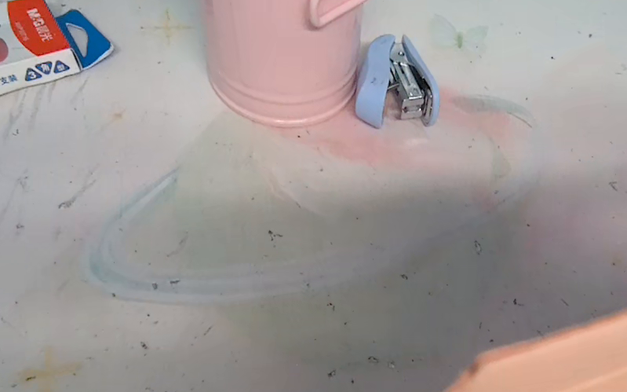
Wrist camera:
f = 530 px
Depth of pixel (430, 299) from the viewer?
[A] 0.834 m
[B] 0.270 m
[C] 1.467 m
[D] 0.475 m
B
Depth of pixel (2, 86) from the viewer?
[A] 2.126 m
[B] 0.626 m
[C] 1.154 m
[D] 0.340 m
D
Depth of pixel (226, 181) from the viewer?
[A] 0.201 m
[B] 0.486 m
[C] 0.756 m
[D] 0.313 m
D
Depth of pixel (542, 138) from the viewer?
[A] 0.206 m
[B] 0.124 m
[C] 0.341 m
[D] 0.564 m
C
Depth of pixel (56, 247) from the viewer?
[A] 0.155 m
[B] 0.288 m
B
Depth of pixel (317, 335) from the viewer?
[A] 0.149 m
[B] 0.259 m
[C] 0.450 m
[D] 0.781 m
B
